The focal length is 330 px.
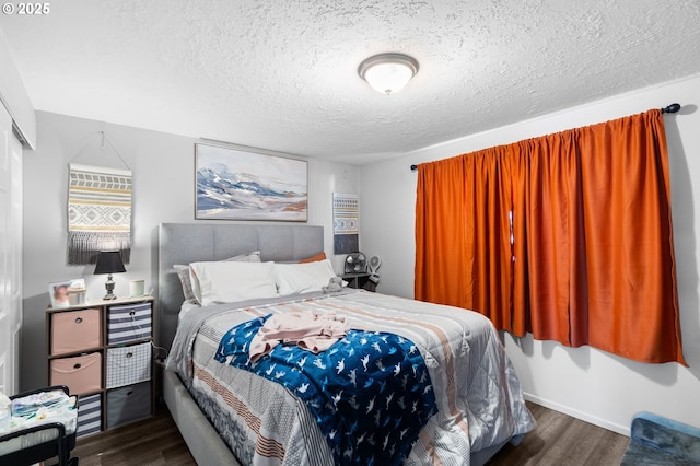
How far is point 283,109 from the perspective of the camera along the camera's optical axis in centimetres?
260

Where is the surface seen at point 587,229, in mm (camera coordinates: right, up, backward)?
(1828, 29, -2516)

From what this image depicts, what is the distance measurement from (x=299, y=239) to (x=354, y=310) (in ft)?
5.38

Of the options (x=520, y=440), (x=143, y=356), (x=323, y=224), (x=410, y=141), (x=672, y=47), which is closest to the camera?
(x=672, y=47)

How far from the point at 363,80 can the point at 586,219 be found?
1.99 meters

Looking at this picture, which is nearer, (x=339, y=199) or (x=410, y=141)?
(x=410, y=141)

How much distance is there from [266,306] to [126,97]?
1.83 metres

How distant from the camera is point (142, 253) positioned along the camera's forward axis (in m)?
2.97

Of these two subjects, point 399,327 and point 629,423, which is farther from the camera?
point 629,423

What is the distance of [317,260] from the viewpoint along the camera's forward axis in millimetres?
3754

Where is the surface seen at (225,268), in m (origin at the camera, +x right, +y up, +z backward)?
(-1.09, -0.31, -2.88)

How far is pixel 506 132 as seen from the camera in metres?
3.07

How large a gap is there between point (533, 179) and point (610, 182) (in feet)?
1.73

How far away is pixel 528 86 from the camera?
226cm

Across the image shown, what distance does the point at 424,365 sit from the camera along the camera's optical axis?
1655 millimetres

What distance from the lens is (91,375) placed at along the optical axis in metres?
2.40

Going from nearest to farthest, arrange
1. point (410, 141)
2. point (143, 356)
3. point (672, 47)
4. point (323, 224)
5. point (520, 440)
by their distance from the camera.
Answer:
point (672, 47) → point (520, 440) → point (143, 356) → point (410, 141) → point (323, 224)

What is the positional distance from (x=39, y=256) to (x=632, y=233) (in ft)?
14.4

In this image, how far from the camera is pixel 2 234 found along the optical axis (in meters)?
1.79

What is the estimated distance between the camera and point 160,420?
8.43 ft

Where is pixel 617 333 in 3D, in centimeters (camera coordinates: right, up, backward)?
(192, -72, -235)

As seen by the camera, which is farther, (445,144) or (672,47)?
(445,144)

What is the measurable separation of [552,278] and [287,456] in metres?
2.45
